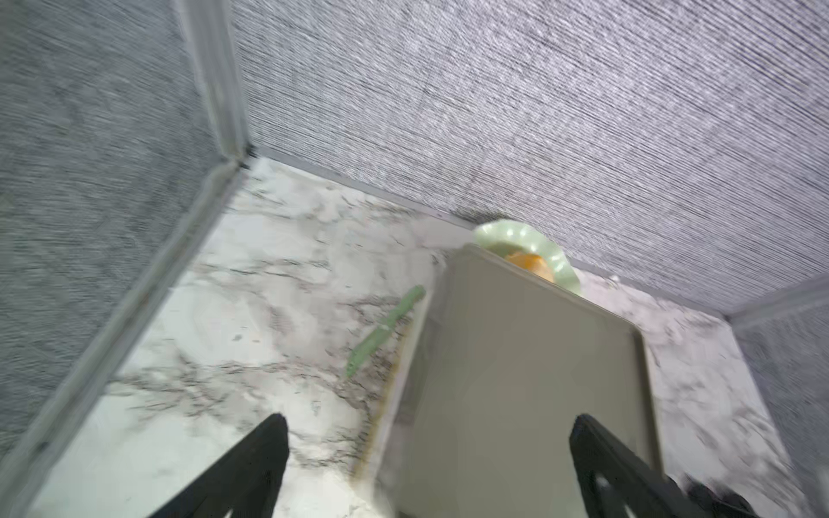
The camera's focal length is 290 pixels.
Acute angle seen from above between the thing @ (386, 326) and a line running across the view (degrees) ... 48°
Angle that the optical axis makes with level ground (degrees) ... 55°
